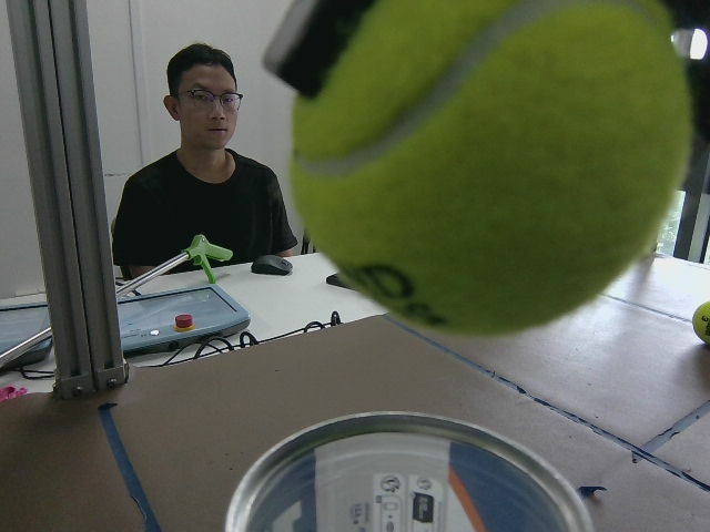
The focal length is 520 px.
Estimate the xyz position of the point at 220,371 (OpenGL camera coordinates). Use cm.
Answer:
(-15.9, -12.1, -60.8)

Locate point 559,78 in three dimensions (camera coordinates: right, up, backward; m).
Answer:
(0.039, 0.037, -0.100)

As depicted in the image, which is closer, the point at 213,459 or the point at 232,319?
the point at 213,459

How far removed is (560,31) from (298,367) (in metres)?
0.560

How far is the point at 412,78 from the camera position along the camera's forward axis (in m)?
0.108

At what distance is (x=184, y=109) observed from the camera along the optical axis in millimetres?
1304

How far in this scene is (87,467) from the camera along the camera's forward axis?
0.437m

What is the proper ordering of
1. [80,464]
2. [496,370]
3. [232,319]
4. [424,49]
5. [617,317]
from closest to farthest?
[424,49]
[80,464]
[496,370]
[617,317]
[232,319]

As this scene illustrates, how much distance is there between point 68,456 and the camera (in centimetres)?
45.1

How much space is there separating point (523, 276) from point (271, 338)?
0.805 meters

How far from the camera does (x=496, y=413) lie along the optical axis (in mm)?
538

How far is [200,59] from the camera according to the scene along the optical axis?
1.265 meters

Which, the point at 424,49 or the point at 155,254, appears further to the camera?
the point at 155,254

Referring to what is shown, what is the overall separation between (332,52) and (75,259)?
1.553 feet

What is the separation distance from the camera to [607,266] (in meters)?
0.121

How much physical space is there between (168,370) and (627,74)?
0.596 m

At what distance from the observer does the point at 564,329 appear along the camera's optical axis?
2.502ft

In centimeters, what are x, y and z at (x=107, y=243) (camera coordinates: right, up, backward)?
(-25.0, 2.6, -51.9)

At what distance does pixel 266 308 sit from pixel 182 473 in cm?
65.5

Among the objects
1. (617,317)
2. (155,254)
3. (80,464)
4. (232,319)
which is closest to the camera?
(80,464)

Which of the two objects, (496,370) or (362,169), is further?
(496,370)

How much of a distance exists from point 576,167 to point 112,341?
539 millimetres

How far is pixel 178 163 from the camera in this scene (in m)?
1.404
